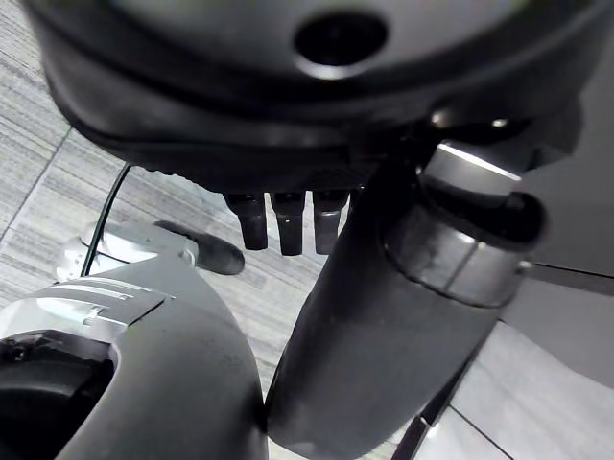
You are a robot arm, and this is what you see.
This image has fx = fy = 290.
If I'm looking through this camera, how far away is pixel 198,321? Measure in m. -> 0.140 metres
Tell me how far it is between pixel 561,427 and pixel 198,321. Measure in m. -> 0.760 metres
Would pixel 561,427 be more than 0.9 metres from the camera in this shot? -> no
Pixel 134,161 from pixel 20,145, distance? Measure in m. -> 0.655 metres
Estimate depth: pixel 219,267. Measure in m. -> 0.597 metres
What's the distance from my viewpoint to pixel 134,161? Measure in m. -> 0.072 metres
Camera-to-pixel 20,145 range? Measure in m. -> 0.494 metres
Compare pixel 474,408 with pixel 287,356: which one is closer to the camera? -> pixel 287,356
